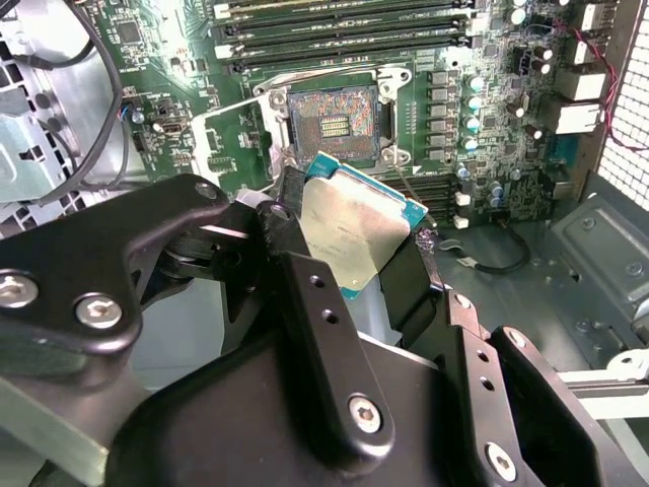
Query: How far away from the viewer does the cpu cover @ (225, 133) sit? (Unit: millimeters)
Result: 281 mm
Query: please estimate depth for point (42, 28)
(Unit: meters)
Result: 0.257 m
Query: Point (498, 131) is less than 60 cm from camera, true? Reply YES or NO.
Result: YES
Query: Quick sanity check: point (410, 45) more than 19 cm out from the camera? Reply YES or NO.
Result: YES
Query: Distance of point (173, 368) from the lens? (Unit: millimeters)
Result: 225 mm
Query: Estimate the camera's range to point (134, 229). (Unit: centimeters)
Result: 8.1 cm
